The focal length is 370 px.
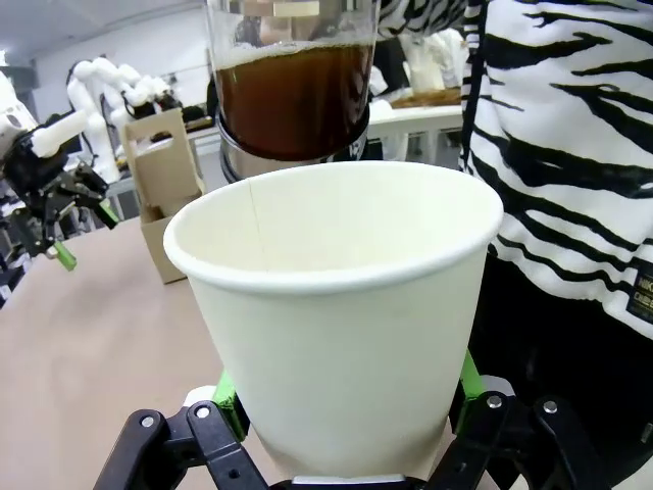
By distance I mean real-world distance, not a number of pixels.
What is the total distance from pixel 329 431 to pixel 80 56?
22.276 feet

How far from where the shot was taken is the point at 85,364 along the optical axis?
0.35 m

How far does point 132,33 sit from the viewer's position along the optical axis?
4.67 metres

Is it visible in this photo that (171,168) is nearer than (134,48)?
Yes

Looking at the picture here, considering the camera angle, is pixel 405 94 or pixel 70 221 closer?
pixel 70 221

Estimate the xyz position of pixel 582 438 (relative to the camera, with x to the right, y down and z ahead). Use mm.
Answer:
(65, 48, 70)

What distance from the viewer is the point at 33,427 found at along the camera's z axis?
26.7 cm

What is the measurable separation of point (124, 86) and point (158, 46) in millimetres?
4165

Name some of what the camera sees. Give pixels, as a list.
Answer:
- cup (337, 306)
- drink (291, 97)

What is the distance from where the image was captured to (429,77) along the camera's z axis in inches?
113.93

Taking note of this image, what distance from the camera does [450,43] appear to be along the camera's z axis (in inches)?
121.39

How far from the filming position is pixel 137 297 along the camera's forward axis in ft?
1.55

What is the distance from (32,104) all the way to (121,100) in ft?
13.57

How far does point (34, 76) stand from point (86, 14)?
167.3cm

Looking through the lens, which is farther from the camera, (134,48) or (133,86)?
(134,48)

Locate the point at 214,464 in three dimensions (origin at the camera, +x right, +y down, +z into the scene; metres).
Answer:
(-0.027, 0.051, 0.077)

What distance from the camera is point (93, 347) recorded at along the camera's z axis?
0.38 meters

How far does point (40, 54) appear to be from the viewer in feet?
13.50
